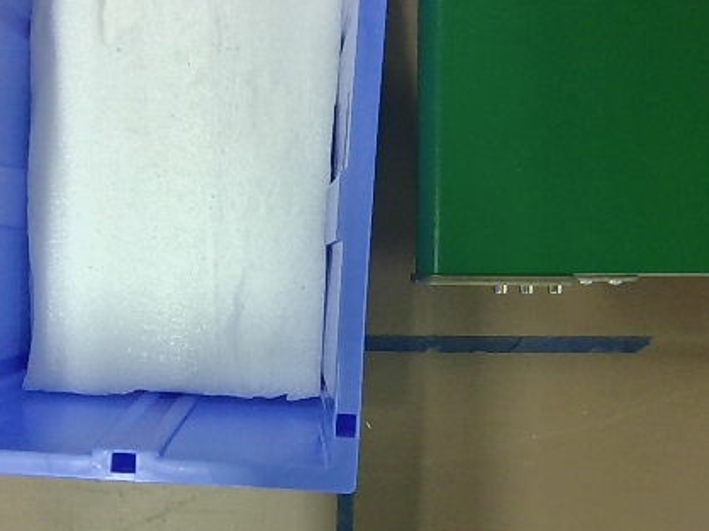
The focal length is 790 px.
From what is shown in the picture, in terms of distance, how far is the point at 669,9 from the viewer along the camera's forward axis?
414 millimetres

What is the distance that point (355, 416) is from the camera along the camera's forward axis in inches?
13.34

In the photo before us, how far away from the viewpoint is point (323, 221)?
440 mm

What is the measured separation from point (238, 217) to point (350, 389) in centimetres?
14.1

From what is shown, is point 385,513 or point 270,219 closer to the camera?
point 270,219

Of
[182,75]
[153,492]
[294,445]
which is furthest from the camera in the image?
[153,492]

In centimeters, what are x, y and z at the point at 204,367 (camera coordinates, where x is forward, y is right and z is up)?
(43.6, -8.4, -5.7)

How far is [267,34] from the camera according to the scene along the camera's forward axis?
437 mm

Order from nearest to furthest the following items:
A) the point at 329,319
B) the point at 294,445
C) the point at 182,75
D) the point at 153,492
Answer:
the point at 294,445, the point at 329,319, the point at 182,75, the point at 153,492

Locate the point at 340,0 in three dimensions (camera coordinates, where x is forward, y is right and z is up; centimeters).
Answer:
(44.1, -0.8, 14.6)

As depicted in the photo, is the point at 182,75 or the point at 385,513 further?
the point at 385,513

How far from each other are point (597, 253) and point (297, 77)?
18.6 centimetres

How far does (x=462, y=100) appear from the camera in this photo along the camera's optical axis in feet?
1.334

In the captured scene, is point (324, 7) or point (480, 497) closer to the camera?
point (324, 7)

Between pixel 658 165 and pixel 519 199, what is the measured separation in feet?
0.239

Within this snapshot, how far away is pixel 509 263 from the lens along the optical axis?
16.08 inches

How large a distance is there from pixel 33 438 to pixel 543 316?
299 millimetres

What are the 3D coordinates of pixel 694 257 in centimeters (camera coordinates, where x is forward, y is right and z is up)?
(41.7, 17.4, 0.4)

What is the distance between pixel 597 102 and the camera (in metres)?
0.412

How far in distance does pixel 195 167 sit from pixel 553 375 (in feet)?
0.812

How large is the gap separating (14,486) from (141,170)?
209 millimetres

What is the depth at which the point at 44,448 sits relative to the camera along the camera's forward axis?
1.102 ft

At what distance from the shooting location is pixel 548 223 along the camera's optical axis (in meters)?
0.410
